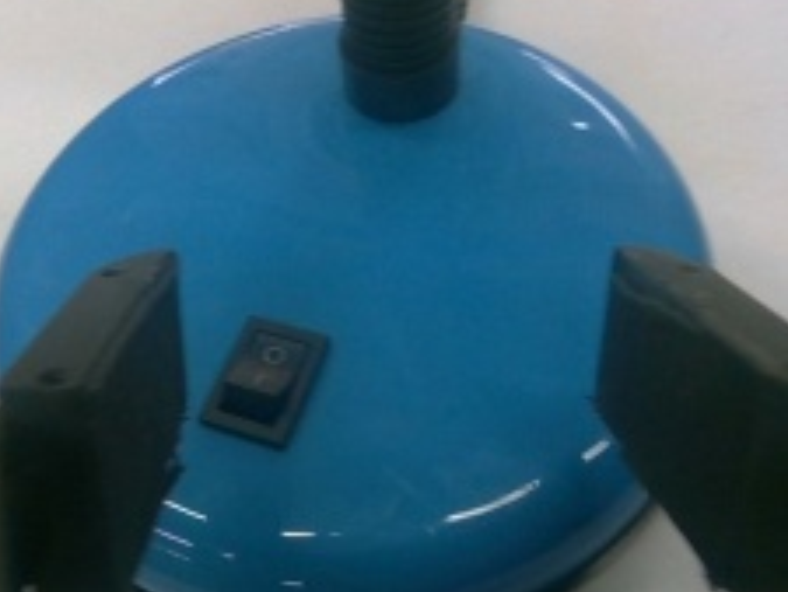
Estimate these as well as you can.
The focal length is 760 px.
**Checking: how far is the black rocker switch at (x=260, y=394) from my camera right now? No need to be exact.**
0.12m

